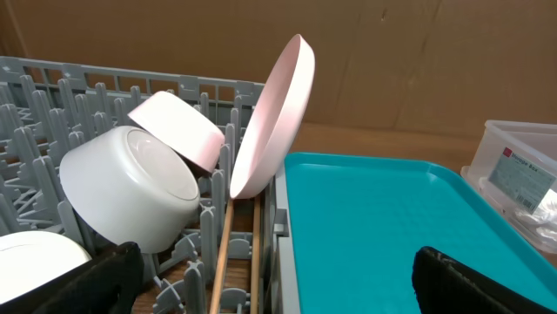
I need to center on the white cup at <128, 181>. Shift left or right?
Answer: For the white cup at <128, 181>, it's left.
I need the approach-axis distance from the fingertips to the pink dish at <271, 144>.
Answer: 0.136m ahead.
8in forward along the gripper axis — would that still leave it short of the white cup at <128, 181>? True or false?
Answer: False
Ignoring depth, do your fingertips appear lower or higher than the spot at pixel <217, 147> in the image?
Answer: In the image, the fingertips appear lower than the spot at pixel <217, 147>.
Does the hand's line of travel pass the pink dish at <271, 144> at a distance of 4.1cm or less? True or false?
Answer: True
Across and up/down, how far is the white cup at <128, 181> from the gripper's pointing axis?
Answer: Move 0.107m to the left and 0.031m down.
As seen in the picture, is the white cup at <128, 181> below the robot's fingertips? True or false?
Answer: False.
